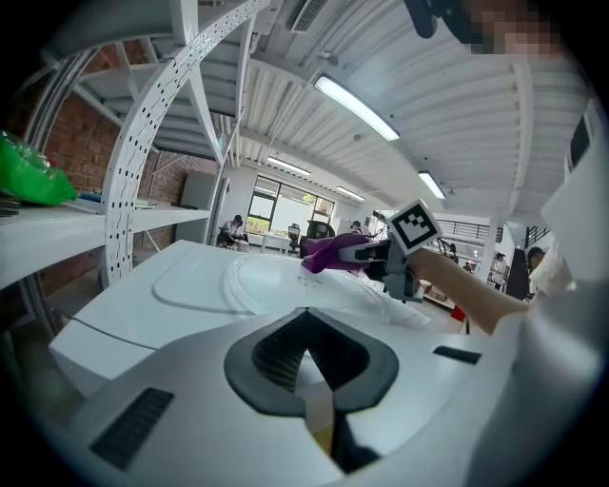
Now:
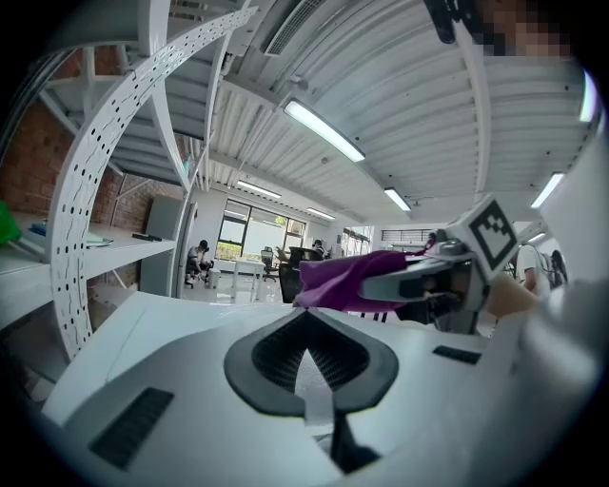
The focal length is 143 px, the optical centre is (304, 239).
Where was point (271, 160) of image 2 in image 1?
[301, 136]
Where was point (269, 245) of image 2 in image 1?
[296, 222]
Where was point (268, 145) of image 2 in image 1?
[299, 121]
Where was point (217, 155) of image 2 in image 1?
[247, 132]
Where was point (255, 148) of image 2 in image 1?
[285, 125]
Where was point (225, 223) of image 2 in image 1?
[254, 198]
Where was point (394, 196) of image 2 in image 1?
[428, 181]
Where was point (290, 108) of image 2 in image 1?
[321, 84]
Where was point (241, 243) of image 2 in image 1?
[269, 219]
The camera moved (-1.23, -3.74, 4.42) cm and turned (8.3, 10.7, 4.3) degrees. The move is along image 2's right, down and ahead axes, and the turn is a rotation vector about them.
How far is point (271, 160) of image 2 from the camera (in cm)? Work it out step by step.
Same point in image 1: (301, 136)
Lens distortion: too large to triangulate
Estimated depth ≈ 274.4 cm
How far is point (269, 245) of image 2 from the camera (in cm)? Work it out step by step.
Same point in image 1: (296, 222)
Lens distortion: small
Without the rotation = (296, 222) rotated by (-8.3, -10.7, -4.3) degrees = (268, 244)
Parallax in x = 268 − 269 = -1 px, too small to triangulate
Estimated depth ≈ 458.1 cm
